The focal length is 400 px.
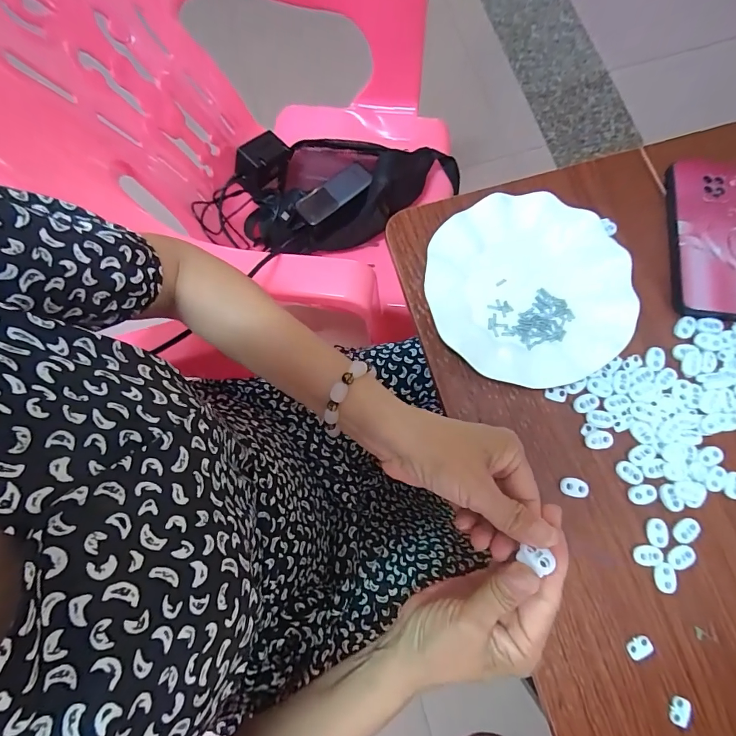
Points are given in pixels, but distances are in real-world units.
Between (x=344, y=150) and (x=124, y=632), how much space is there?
68.8 cm

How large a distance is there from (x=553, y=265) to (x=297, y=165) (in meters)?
0.537

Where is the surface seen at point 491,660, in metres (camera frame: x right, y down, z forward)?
(0.077, 0.184, 0.252)

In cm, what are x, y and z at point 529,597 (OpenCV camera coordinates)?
(10.3, 14.6, 25.6)

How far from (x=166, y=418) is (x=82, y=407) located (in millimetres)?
40

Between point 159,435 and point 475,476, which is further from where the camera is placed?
point 475,476

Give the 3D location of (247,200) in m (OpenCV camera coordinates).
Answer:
(-0.199, -0.276, 0.663)

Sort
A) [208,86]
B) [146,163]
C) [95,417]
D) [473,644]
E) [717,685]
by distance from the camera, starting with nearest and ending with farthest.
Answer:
[95,417] → [473,644] → [717,685] → [146,163] → [208,86]

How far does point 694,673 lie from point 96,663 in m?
0.414

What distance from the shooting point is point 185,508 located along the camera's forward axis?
204 mm

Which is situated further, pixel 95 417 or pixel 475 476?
pixel 475 476

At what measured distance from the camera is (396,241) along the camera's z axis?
1.335 feet

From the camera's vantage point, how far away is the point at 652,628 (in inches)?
12.69

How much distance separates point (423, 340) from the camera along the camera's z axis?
15.02 inches

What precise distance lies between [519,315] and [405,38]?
1.853 feet

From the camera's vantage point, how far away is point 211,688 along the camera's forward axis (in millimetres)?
194

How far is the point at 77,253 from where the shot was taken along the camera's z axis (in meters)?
0.236

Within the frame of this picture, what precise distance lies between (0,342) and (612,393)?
16.89 inches

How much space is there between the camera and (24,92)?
390 mm

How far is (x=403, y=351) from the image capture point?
1.607ft

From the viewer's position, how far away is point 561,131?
111.0 centimetres

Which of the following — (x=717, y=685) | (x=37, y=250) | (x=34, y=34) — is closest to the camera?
(x=37, y=250)

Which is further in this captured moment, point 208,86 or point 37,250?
point 208,86
